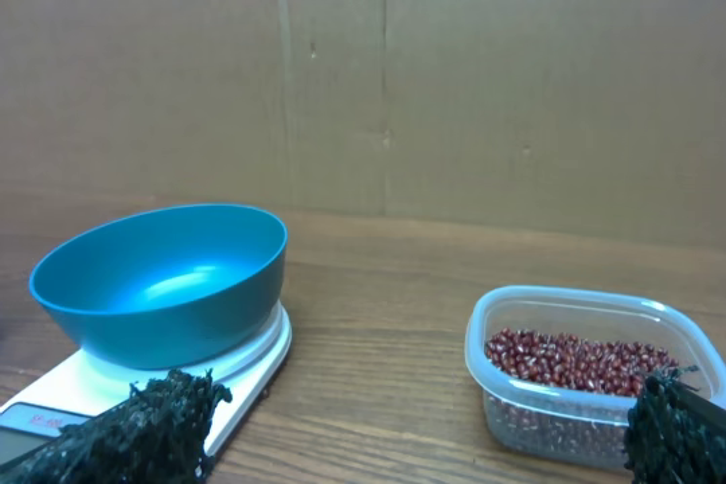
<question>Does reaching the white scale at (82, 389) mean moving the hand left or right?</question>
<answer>left</answer>
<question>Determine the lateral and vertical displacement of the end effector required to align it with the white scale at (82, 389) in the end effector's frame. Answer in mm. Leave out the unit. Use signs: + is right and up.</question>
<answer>-241, -149</answer>
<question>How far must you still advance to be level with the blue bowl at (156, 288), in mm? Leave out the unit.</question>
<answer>250</answer>
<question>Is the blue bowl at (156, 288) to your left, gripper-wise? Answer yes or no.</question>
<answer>Yes.</answer>
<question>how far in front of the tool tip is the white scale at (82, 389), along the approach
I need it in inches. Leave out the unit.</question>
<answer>6.2</answer>
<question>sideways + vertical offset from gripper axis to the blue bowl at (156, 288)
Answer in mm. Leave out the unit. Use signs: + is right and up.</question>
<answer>-236, -124</answer>
